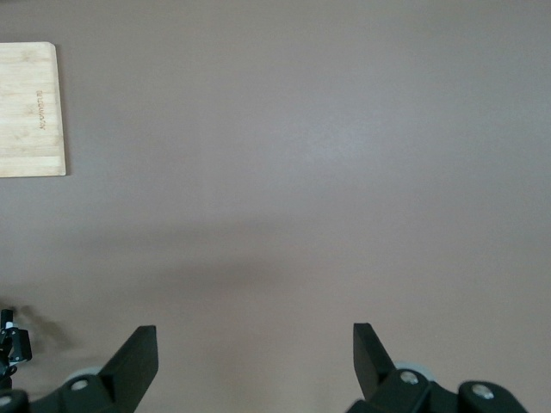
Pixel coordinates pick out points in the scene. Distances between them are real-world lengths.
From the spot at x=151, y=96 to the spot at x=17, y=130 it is 25.3cm.
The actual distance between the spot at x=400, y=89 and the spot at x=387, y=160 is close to 13.0cm.
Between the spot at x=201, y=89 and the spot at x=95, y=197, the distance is 28.7cm.
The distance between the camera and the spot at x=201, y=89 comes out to 61.1cm.
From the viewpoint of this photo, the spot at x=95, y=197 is 63.3cm away.
